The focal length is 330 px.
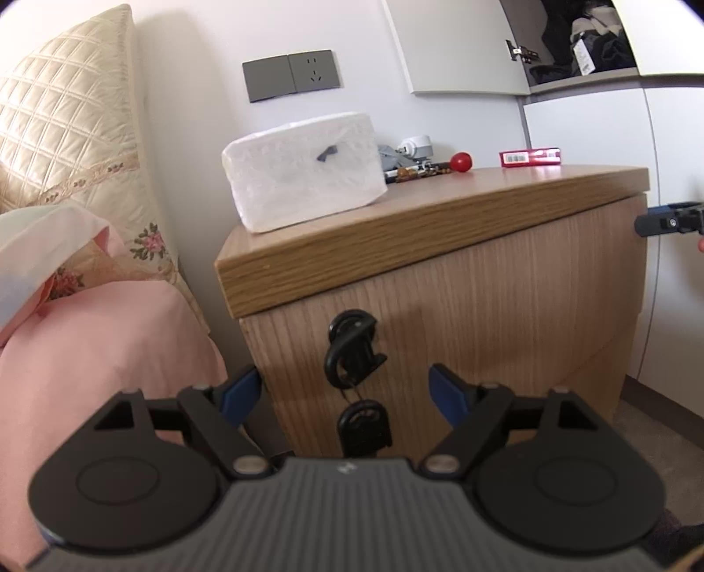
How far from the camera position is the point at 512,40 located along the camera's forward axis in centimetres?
56.7

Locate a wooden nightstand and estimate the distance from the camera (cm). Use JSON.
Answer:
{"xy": [462, 282], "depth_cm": 16.8}

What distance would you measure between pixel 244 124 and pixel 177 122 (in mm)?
126

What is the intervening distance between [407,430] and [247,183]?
0.170 meters

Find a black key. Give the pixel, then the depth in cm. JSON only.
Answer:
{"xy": [352, 348], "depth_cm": 13.8}

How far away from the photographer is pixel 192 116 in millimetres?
466

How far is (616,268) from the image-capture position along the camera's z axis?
230 mm

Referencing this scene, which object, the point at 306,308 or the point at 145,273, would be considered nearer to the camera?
the point at 306,308

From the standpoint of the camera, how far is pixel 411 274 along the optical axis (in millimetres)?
155

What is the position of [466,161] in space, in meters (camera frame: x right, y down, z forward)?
(0.164, -0.185, 0.413)

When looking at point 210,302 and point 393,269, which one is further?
point 210,302

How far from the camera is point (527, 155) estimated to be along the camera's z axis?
1.168 feet

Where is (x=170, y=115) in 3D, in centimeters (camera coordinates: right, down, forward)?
(-32.1, -31.7, 45.0)

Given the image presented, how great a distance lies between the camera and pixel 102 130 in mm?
320

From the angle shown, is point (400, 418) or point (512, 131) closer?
point (400, 418)

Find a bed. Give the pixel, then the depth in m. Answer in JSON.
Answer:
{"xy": [88, 335], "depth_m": 0.186}

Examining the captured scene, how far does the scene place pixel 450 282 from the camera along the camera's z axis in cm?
16.5

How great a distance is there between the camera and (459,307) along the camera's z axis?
0.172m

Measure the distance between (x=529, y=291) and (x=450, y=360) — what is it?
2.82 inches

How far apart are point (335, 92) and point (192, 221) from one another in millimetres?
356
